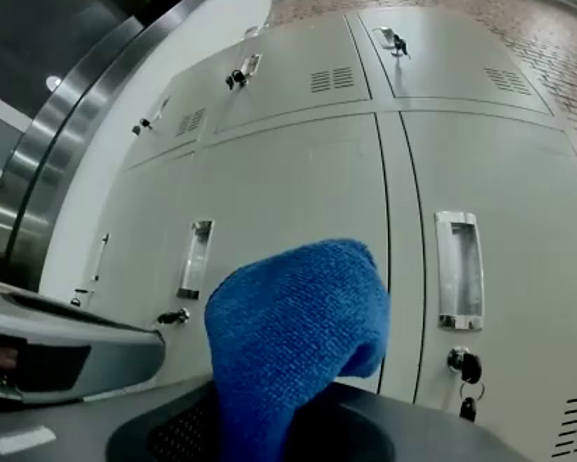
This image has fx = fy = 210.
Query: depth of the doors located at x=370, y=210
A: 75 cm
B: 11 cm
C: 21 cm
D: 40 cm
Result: C: 21 cm
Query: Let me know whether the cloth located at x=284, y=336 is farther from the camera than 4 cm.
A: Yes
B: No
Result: A: Yes
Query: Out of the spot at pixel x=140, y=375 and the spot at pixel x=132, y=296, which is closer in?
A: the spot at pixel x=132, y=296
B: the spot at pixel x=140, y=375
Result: B: the spot at pixel x=140, y=375
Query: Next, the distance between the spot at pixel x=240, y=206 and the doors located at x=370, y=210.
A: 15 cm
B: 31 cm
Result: A: 15 cm
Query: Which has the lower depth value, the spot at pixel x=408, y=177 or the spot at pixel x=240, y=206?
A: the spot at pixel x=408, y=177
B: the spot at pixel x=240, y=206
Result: A: the spot at pixel x=408, y=177
